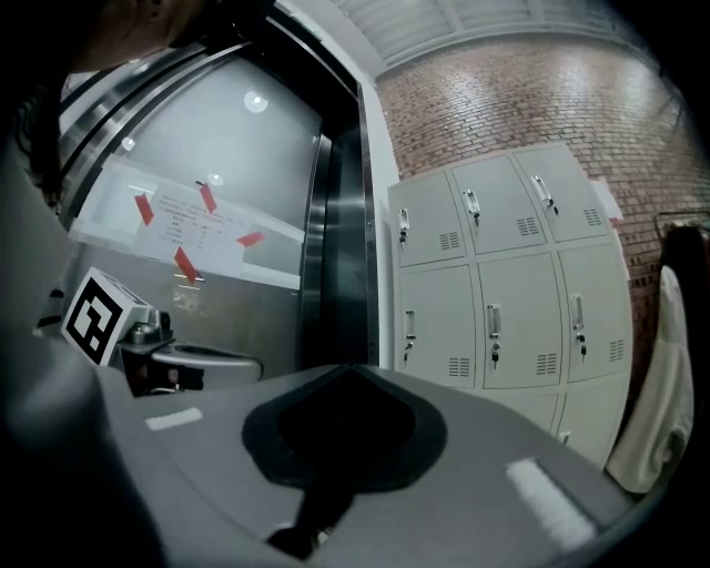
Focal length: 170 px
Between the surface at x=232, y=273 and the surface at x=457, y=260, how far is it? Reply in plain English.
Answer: The estimated distance from the surface at x=232, y=273 to the surface at x=457, y=260 is 724 millimetres.
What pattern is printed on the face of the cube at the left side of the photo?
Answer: A black and white square marker
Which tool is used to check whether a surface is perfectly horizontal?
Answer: A spirit level
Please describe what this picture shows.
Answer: A wide-angle view from a gripper shows a dark-framed glass panel with a paper notice taped to it, beside a set of pale metal cabinets with keys in their locks.
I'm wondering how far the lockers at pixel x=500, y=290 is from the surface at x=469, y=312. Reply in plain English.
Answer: Straight-line distance, the surface at x=469, y=312 to the lockers at pixel x=500, y=290: 125 millimetres.
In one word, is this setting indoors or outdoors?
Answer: Indoors
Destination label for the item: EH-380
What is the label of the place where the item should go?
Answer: EH-380
